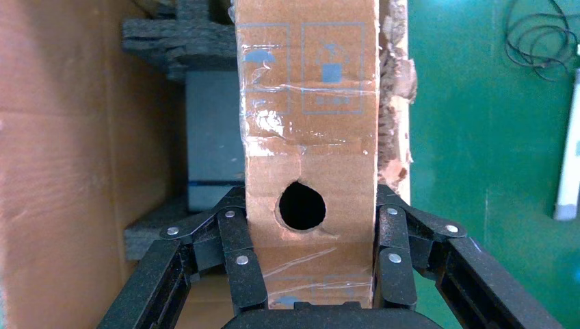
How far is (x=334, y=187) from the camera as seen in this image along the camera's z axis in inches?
4.42

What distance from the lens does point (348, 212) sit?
114mm

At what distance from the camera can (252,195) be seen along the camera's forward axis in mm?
113

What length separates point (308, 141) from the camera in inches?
4.29

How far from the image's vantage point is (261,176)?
0.11 m

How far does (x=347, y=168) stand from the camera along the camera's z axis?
0.363 feet

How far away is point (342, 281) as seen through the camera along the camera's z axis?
0.393 feet

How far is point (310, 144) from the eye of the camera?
0.358ft

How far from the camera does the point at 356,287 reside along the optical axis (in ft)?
0.40
